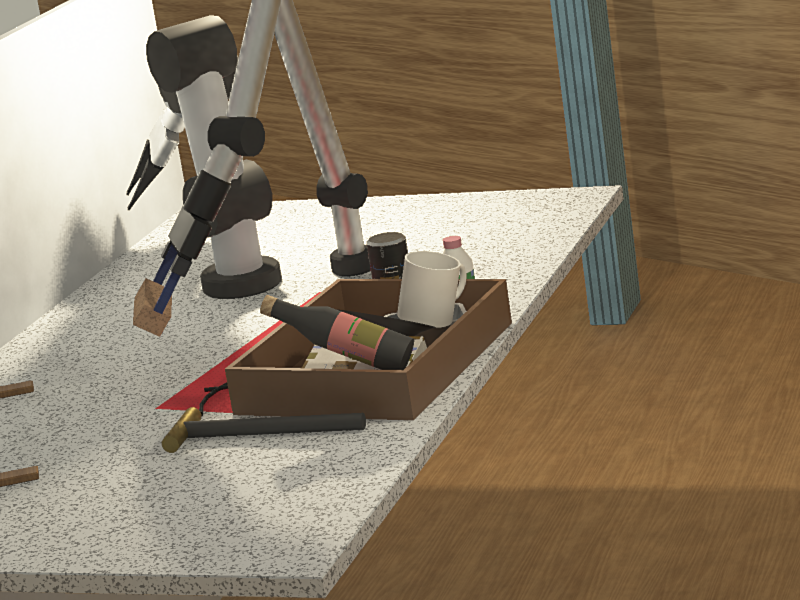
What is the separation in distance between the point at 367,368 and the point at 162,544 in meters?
0.528

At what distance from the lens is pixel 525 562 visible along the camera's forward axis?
4676 mm

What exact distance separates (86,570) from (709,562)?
1.895 meters

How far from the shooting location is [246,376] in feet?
11.161

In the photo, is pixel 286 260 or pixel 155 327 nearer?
pixel 155 327

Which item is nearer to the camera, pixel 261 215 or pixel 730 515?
pixel 261 215

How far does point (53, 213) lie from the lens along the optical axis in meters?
4.094

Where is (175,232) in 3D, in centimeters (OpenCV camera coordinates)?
(-35.6, -10.7, 361.4)

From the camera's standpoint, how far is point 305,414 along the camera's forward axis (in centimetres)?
338.3

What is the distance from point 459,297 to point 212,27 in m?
0.673

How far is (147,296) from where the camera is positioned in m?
3.580

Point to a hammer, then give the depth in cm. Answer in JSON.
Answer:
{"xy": [256, 426], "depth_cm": 332.8}

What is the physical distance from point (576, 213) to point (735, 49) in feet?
6.343

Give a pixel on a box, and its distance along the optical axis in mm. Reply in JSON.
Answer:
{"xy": [147, 306], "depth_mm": 3553}

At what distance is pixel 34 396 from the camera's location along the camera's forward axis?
364.6 cm

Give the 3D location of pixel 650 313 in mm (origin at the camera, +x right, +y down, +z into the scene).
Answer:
(659, 36, 5999)

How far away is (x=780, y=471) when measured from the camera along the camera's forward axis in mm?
4924

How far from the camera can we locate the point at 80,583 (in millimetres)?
2971
